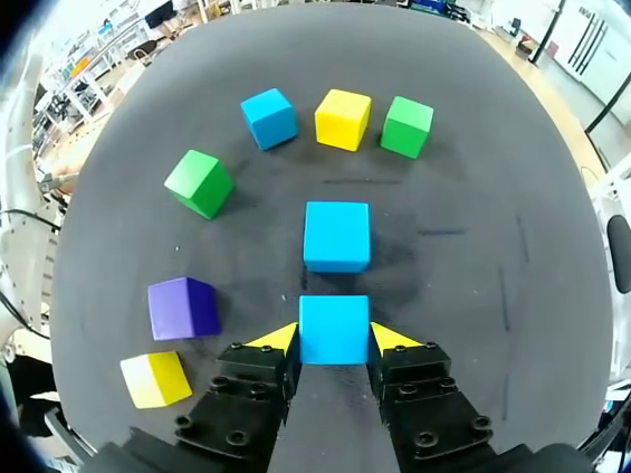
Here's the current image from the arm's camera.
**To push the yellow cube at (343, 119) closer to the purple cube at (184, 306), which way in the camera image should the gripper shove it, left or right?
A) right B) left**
B)

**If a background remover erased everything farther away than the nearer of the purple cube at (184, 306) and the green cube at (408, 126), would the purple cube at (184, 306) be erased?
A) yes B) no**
B)

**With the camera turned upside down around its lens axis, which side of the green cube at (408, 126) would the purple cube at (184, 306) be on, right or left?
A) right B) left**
A)

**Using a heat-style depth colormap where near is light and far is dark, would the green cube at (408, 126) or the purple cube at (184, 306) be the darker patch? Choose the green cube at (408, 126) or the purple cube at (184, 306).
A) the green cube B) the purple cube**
A)

